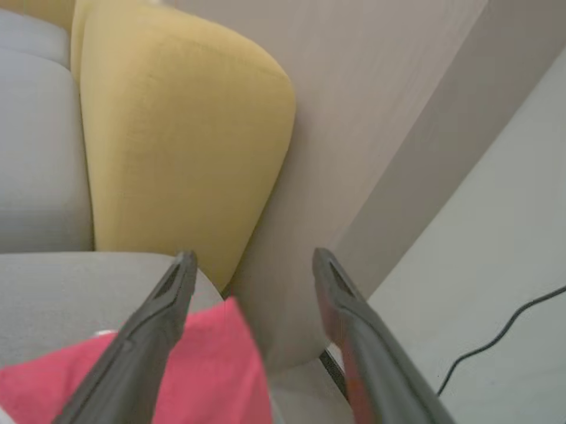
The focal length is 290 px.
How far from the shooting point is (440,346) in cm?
62.3

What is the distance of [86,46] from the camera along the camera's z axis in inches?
36.75

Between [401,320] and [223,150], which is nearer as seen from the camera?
[223,150]

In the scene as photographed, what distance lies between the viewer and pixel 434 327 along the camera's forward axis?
63.2 cm

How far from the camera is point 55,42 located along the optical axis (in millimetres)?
1456

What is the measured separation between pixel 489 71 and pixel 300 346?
626 millimetres

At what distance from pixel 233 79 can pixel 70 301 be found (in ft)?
1.176

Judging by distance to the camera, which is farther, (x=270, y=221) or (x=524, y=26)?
(x=270, y=221)

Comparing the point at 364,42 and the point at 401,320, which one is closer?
the point at 364,42

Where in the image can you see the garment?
(209, 377)

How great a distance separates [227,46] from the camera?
42.1 centimetres

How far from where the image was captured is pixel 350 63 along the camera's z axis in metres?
0.485

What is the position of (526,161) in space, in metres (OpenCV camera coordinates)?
(0.408, -0.085, 0.529)

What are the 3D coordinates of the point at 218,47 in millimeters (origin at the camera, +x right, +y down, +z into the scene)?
(-90, -228, 411)

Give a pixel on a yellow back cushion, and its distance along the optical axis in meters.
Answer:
(179, 135), 0.423 meters

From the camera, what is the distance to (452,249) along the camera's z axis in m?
0.609

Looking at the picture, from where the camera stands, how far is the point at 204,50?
39.9cm

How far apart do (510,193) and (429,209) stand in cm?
12.7

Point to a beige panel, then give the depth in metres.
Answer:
(374, 118), 0.453 metres

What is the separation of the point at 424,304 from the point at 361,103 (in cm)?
44.8
